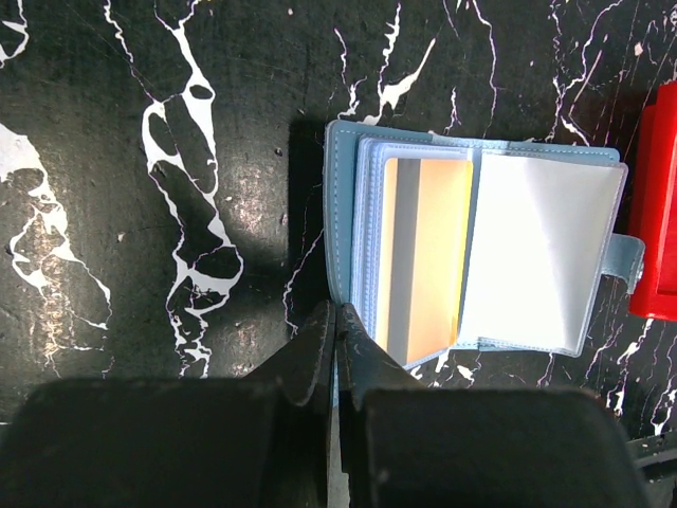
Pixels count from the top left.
[request] Report the point-to-point distance between the spot at pixel [14, 185] and the spot at pixel [235, 219]. (in mm) Return JSON.
[reply] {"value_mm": 69}
[request] How far into the scene is the spot at pixel [48, 230], counting from the camera? (in mm) Return JSON.
[reply] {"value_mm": 134}
[request] What is the distance between the camera and the spot at pixel [658, 264]? (in mm) Return JSON.
[reply] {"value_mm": 223}
[request] Where along the depth axis is the spot at pixel [349, 131], counting from the camera? (in mm) Return JSON.
[reply] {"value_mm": 139}
[request] What distance separates the spot at pixel [235, 219] from the camera? (in mm) Return JSON.
[reply] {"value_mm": 157}
[request] Find the distance between the spot at pixel [658, 264] and the spot at pixel [48, 230]. (in mm) Return JSON.
[reply] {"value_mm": 285}
[request] What's the range from the camera to the spot at pixel [146, 47]? (in mm) Return JSON.
[reply] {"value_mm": 133}
